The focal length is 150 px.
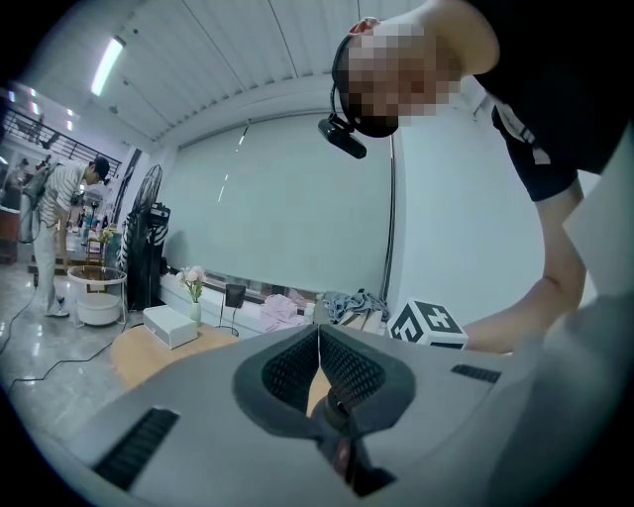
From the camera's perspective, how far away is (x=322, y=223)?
125.7cm

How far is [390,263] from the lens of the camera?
1.126 meters

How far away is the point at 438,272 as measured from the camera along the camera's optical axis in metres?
0.838

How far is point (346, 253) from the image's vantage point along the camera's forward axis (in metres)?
1.210

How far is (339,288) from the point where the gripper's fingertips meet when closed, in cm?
113.2

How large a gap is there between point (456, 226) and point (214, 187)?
2.424 m

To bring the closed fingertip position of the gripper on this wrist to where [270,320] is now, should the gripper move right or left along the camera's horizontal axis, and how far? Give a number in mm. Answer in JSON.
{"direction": "left", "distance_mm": 364}

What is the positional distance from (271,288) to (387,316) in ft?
3.237

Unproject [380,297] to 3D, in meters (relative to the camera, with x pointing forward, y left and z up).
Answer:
(1.136, -0.505, -0.372)

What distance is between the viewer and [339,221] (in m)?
1.236

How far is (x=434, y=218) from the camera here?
2.874 feet

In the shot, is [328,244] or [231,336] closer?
[231,336]

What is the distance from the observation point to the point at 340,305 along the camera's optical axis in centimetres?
94.8

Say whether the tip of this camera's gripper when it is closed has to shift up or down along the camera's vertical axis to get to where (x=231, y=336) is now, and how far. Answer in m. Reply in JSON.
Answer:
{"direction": "down", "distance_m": 0.360}

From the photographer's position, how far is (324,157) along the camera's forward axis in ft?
4.255

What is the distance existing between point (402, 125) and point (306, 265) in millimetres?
1518

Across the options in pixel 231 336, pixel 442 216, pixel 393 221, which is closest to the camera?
pixel 231 336

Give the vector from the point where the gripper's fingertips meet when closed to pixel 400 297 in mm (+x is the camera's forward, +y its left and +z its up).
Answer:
(757, -518, -240)

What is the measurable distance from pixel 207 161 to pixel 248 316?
208.1 cm

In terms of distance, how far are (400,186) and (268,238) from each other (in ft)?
3.963

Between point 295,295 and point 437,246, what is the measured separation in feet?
4.047

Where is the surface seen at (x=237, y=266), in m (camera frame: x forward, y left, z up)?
(1.370, 0.808, -0.148)

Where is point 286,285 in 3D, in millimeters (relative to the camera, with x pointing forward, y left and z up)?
(1272, 280, -295)

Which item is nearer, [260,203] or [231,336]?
[231,336]

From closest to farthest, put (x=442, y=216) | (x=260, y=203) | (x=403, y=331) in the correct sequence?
(x=403, y=331) → (x=442, y=216) → (x=260, y=203)

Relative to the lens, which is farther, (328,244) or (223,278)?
(223,278)

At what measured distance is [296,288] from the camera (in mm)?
1265
